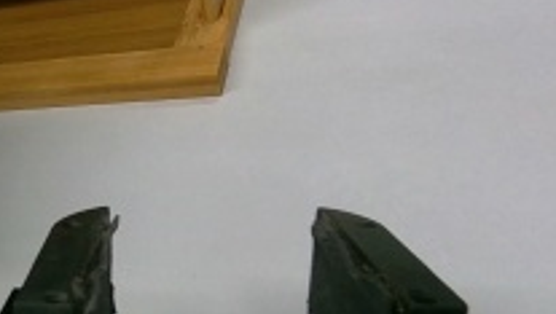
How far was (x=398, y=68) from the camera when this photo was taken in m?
0.214

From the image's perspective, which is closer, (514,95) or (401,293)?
(401,293)

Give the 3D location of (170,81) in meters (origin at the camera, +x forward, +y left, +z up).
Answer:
(0.215, 0.040, 0.028)

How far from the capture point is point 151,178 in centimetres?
19.0

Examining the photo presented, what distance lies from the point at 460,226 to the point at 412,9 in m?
0.106

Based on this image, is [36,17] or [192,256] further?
[36,17]

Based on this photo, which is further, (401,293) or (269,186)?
(269,186)

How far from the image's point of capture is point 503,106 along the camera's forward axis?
0.195 meters

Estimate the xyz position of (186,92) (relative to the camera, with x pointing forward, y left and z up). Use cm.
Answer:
(21.7, 3.4, 2.4)

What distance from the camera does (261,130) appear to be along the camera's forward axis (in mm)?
201

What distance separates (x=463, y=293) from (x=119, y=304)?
0.287 feet

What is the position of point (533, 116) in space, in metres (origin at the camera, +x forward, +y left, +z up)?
(0.190, -0.073, 0.011)

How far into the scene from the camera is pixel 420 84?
0.678 ft

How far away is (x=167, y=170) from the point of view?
0.192m

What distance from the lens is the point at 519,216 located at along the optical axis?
16.4 cm

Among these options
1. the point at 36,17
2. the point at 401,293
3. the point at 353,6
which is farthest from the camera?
the point at 36,17

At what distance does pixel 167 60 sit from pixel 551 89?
126mm

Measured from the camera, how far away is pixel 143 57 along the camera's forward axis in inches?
8.83

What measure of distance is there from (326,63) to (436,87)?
0.130ft

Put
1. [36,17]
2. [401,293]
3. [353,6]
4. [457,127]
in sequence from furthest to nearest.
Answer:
[36,17], [353,6], [457,127], [401,293]

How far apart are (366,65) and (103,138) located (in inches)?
3.82

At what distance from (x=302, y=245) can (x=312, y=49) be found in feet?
0.301

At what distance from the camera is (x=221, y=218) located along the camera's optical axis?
174mm
